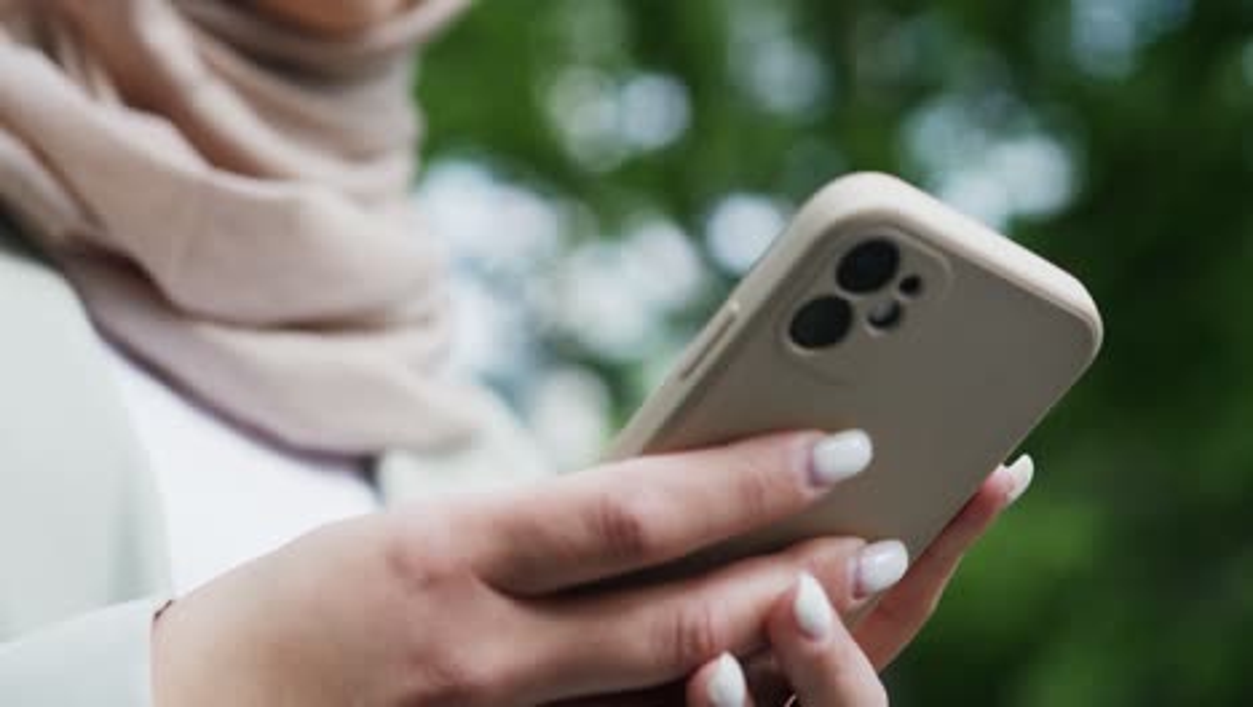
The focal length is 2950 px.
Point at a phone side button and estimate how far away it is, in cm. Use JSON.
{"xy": [710, 338], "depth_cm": 59.2}
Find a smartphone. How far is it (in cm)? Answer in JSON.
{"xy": [879, 357], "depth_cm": 60.0}
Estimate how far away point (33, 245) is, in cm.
74.1
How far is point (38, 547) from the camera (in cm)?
66.3
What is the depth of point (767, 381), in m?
0.589
